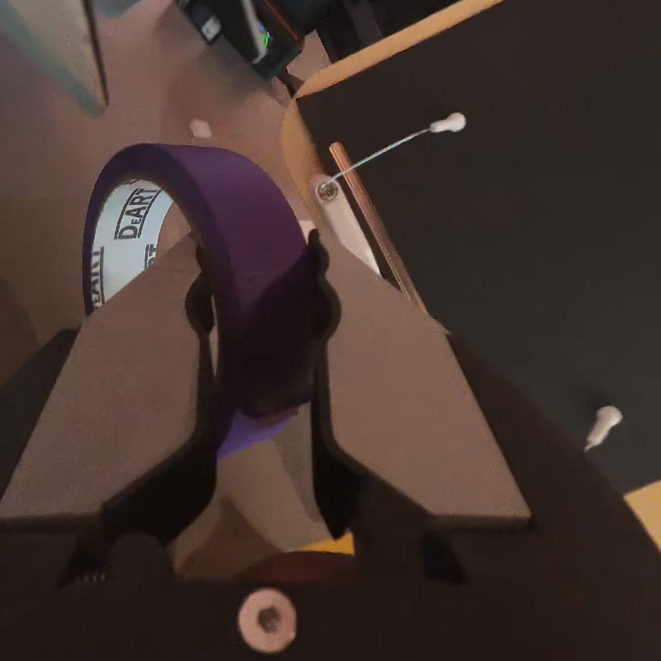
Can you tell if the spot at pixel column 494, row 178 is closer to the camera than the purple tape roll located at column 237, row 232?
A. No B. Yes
A. No

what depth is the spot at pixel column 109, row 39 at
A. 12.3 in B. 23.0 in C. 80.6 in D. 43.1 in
A. 12.3 in

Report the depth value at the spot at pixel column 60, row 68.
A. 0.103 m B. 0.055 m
A. 0.103 m

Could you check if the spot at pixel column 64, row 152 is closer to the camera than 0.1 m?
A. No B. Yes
A. No

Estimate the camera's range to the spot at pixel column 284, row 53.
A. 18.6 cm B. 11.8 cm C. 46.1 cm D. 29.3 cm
C. 46.1 cm

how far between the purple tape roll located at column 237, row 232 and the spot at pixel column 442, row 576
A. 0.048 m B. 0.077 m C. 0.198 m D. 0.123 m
B. 0.077 m

